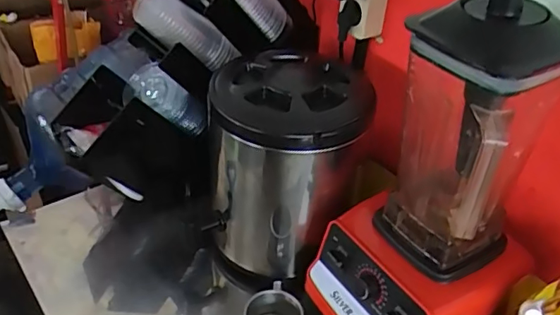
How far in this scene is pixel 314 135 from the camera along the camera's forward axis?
62.7cm

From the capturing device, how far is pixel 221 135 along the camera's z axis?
0.746 m

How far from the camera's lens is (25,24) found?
1.278m

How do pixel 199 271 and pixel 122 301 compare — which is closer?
pixel 122 301

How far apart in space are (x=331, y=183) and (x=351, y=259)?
0.384 feet

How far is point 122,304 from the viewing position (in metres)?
0.958

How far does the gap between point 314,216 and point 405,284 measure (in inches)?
7.17

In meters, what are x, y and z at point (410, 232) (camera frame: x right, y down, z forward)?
(0.151, 0.087, 0.622)

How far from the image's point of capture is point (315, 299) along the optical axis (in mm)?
694

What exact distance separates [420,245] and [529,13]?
270 mm

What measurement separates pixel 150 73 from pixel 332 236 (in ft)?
1.229

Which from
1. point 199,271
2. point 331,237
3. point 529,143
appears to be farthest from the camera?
point 199,271

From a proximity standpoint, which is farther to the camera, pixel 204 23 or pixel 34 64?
pixel 34 64

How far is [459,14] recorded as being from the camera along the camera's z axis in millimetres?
491

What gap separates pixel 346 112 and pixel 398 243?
0.168 m

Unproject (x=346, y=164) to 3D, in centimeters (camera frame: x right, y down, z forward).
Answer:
(8.8, 0.9, 71.2)

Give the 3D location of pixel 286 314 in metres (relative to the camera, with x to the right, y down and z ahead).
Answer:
(0.009, 0.211, 0.726)

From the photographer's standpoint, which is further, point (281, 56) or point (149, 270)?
point (149, 270)

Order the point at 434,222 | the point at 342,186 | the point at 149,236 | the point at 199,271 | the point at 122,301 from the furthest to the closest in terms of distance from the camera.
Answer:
the point at 199,271 → the point at 122,301 → the point at 149,236 → the point at 342,186 → the point at 434,222

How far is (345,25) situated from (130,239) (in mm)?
469

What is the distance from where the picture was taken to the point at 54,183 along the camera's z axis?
1.047 m

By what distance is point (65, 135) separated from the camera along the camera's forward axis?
801 mm

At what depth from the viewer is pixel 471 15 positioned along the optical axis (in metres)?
0.483
